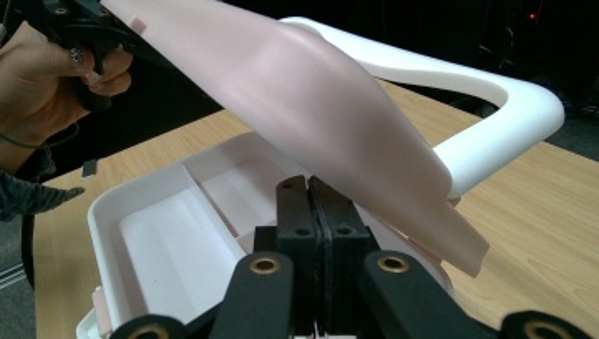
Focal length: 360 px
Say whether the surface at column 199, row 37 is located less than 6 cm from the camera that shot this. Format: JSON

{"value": false}

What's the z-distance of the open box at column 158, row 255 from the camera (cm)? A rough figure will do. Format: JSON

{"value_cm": 25}

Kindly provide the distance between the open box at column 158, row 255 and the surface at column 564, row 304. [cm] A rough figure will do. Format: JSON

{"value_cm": 32}

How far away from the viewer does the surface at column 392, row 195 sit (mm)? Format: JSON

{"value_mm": 93}

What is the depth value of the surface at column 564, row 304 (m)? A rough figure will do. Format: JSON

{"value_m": 0.30}

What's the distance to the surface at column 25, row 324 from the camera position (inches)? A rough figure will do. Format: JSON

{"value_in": 44}

